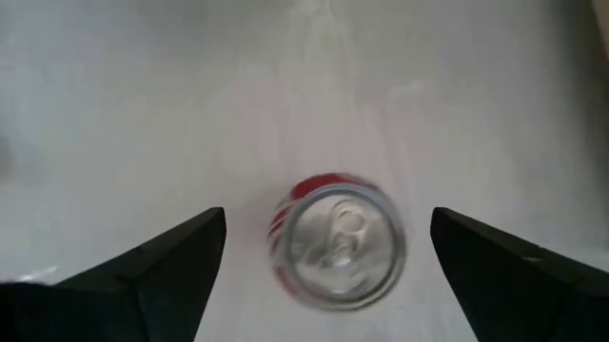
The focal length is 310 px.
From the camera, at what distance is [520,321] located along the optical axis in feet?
0.228

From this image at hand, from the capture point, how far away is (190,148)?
0.248 metres

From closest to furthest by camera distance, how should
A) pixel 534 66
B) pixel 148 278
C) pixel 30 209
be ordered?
1. pixel 148 278
2. pixel 30 209
3. pixel 534 66

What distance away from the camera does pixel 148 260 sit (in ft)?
0.216

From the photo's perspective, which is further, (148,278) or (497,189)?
(497,189)

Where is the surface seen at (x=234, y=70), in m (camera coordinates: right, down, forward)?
(-0.057, -0.083, 0.255)

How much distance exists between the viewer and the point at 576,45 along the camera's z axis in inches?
10.61

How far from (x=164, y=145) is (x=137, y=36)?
9.5cm

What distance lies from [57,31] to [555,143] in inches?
16.85

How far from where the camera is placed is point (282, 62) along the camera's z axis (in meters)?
0.257

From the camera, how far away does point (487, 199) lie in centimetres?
25.5

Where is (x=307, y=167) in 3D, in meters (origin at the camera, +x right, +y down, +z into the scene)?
(0.003, -0.002, 0.251)

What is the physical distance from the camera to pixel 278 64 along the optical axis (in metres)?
0.257

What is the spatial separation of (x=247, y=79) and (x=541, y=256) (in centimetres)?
23.1

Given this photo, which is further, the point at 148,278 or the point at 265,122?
the point at 265,122

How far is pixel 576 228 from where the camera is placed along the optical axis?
0.841ft

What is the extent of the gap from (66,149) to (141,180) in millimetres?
65

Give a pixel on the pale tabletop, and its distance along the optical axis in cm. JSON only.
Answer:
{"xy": [190, 104], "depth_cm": 25.1}
